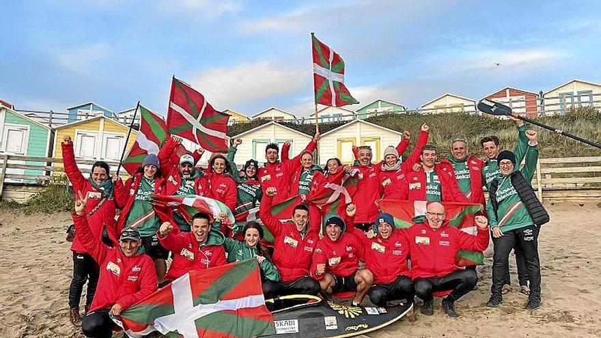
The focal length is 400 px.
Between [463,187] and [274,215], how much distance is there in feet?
9.58

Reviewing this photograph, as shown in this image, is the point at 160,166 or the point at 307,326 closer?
the point at 307,326

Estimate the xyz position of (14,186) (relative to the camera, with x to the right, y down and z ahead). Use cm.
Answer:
(-1060, 63, 1493)

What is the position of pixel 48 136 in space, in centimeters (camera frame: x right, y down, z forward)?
(-1450, -184, 2319)

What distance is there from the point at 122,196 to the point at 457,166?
4.80m

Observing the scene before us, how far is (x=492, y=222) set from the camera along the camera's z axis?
5359mm

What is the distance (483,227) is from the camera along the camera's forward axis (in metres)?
5.08

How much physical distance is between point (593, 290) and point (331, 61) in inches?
252

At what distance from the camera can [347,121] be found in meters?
36.3

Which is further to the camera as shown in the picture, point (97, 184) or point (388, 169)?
point (388, 169)

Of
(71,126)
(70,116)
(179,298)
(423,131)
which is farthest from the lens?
(70,116)

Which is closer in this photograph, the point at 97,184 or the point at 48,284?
the point at 97,184

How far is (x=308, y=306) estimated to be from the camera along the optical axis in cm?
482

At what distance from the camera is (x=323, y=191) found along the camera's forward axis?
258 inches

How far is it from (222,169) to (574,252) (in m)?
7.11

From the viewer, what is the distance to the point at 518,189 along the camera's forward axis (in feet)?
17.1

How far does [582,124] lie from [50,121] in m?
33.2

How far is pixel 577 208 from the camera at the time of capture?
44.8 feet

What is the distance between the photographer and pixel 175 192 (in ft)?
18.9

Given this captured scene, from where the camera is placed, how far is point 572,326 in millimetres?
4598

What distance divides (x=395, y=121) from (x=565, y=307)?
2879 cm

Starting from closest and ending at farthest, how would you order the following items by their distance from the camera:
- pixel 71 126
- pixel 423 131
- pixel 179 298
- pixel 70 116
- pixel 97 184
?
pixel 179 298, pixel 97 184, pixel 423 131, pixel 71 126, pixel 70 116

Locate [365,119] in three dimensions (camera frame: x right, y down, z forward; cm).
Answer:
(567, -428, 3509)
